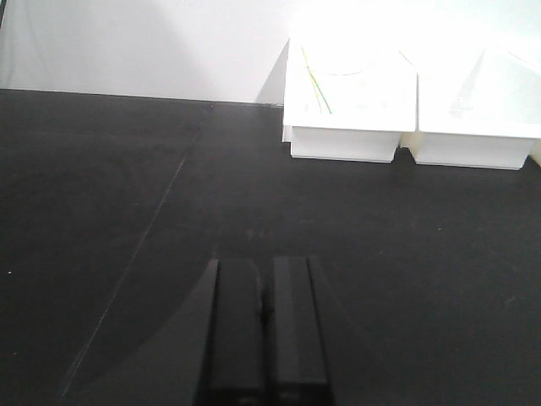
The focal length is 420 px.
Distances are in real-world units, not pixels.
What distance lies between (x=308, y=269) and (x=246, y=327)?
2.5cm

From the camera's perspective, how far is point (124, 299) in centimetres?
31.9

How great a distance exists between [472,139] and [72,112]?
0.56 metres

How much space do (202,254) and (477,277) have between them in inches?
9.21

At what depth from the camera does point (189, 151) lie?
0.54m

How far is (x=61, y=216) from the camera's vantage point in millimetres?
409

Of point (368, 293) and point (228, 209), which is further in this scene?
point (228, 209)

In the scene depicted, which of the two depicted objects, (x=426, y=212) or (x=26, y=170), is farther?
(x=26, y=170)

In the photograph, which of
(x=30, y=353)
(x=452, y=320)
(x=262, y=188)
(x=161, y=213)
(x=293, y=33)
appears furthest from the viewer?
(x=293, y=33)

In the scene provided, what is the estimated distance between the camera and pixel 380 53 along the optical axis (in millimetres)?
640

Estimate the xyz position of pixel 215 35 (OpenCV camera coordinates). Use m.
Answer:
(-0.073, -0.239, 0.671)

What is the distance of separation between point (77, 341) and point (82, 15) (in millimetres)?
557

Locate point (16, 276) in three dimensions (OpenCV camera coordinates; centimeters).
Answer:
(-19.6, 7.3, 33.7)

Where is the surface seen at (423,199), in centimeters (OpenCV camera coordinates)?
(17.7, 1.6, 45.8)

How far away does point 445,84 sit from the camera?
66.7 centimetres

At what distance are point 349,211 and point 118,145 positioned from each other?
12.28 inches

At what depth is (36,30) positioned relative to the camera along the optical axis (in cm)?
68.1

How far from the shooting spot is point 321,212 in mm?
427

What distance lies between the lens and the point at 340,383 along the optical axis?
0.07 m

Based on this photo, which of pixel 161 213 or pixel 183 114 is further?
pixel 183 114

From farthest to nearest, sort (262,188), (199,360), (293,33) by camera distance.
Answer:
(293,33)
(262,188)
(199,360)

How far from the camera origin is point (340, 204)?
442 millimetres

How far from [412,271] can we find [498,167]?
0.25 m
